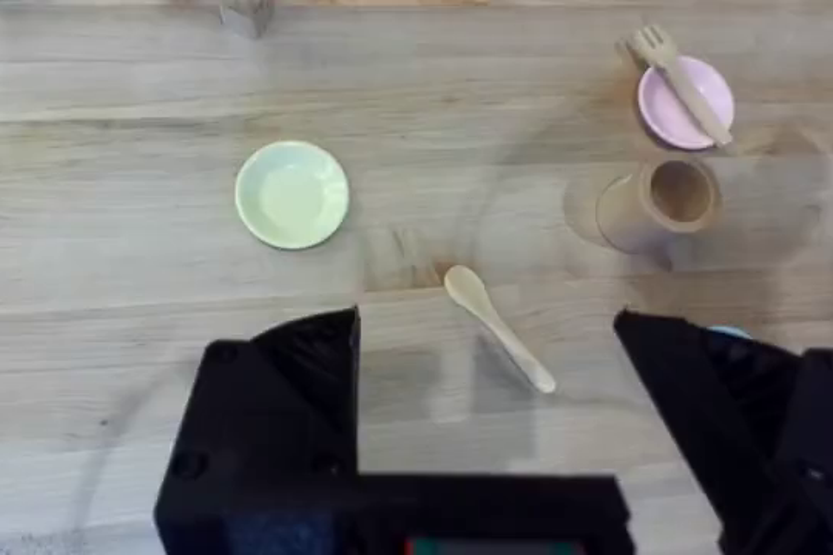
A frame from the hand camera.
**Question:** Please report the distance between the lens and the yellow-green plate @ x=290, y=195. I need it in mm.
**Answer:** It's about 404 mm away.

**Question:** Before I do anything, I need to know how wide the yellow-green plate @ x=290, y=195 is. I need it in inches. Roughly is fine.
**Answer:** Just about 3 in.

